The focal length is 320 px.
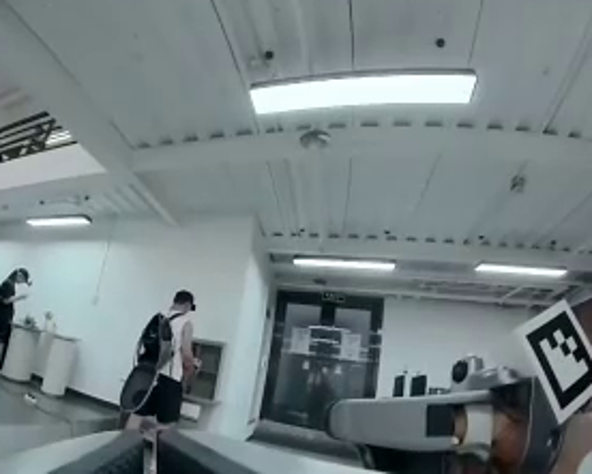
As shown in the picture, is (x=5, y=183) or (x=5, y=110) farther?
(x=5, y=110)

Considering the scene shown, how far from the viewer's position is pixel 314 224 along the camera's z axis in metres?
4.163

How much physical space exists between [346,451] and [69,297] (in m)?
4.702

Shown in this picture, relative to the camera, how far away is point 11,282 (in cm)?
283.6

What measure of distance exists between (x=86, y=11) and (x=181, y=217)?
266.3cm

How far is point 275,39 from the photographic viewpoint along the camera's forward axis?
6.226 ft

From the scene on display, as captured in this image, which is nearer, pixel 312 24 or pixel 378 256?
pixel 312 24

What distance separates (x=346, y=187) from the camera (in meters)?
3.393

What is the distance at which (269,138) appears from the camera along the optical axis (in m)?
2.632

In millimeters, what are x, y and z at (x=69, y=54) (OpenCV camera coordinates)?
(-1405, -1349, 1733)

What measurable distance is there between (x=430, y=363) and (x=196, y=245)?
4262mm

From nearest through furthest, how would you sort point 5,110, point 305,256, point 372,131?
1. point 372,131
2. point 305,256
3. point 5,110

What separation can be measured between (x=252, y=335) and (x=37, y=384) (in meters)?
2.824

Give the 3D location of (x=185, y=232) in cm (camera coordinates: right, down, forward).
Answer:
(-130.0, -6.9, 379.5)

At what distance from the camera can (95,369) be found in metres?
3.048

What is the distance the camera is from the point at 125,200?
3.660 metres

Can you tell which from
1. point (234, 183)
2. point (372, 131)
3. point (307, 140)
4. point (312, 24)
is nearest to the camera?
point (312, 24)

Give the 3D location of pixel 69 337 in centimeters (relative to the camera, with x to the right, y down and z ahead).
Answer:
(-270.3, 126.3, 318.7)

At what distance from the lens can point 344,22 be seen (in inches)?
71.18

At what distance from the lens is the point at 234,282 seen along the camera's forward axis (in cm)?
352.8

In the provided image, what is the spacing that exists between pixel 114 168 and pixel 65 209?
1.979 metres

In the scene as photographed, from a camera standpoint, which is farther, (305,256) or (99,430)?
(305,256)

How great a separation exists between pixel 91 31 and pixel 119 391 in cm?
347.9
